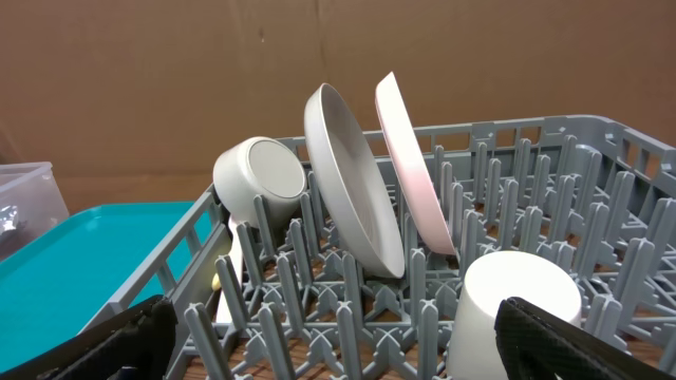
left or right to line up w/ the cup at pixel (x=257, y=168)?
Left, judging by the image.
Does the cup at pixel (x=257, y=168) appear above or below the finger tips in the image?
The cup at pixel (x=257, y=168) appears above the finger tips in the image.
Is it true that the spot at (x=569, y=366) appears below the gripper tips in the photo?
Yes.
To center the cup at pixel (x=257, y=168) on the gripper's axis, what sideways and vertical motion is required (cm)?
Shift 8.9 centimetres to the left and 6.8 centimetres down.
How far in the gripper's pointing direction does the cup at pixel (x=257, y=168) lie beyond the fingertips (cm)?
Estimated 28.7 centimetres.
